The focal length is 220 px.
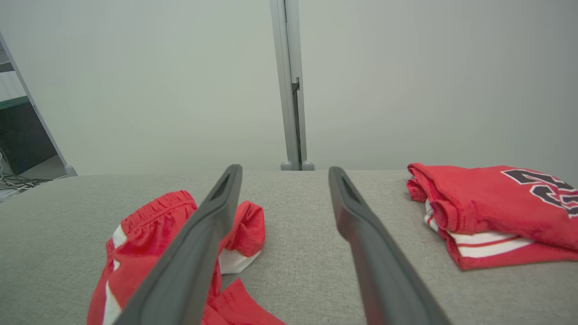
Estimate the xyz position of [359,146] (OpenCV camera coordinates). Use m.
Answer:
(0.215, -0.041, 0.661)

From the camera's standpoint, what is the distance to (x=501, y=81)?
0.517 meters

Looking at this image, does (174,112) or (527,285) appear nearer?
(527,285)

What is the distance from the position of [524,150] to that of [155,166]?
1.184m

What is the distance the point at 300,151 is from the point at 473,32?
525 millimetres

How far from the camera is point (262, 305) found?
0.192 metres

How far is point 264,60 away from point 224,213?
1.954ft

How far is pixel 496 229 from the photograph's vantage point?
0.711ft

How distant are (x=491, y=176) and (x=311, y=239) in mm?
268

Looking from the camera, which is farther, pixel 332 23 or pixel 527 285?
pixel 332 23

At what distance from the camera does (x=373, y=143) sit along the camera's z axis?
2.125 feet

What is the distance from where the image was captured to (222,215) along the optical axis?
0.079 metres

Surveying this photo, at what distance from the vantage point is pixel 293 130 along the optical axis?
26.72 inches

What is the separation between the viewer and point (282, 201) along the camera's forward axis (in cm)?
32.5

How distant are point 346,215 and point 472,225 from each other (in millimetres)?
214

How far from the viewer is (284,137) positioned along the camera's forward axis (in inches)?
27.12

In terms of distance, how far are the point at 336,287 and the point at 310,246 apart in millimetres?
52

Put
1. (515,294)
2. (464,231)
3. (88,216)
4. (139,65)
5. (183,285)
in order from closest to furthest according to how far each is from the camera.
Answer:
(183,285) < (515,294) < (464,231) < (88,216) < (139,65)

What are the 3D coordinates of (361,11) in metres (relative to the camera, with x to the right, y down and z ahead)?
(0.174, -0.352, 0.509)

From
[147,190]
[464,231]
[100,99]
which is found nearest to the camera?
[464,231]

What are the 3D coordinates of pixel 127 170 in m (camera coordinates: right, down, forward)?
(-0.639, 0.039, 0.863)

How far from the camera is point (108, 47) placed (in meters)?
0.652

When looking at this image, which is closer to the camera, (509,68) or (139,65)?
(509,68)
